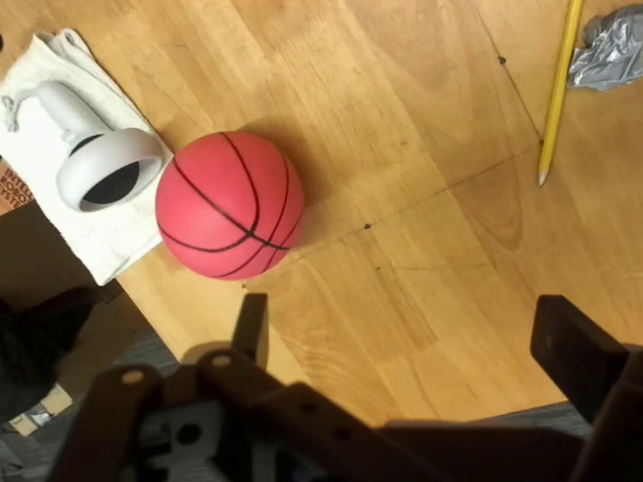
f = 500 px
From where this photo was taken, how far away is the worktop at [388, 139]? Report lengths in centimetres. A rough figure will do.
41 centimeters

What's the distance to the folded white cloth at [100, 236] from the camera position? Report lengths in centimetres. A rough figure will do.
53 centimeters

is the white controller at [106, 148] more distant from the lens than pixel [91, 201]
No

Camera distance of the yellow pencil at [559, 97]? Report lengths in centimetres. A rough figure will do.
35 centimeters

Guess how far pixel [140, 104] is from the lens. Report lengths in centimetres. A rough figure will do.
46 centimeters

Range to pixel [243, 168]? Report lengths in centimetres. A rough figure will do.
36 centimeters

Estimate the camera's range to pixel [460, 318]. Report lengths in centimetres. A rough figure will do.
46 centimeters

